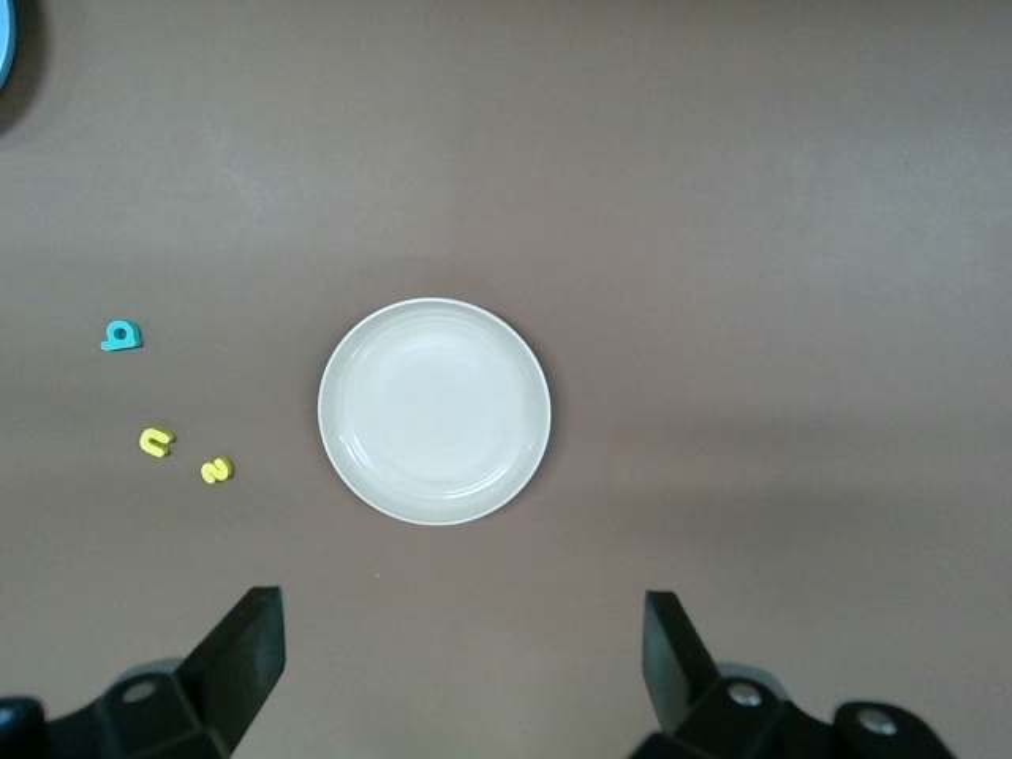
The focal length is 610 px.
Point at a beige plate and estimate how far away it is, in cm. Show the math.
Position in the image: (437, 410)
Opposite edges: (318, 411), (551, 411)
Span in the image = 551 − 318 = 233 px
Actual span ≈ 19.9 cm
Depth = focal length × actual span / span in the image = 610 × 19.9 / 233 = 52.1 cm
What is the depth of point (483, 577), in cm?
57.2
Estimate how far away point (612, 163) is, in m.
0.509
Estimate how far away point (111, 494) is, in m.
0.566
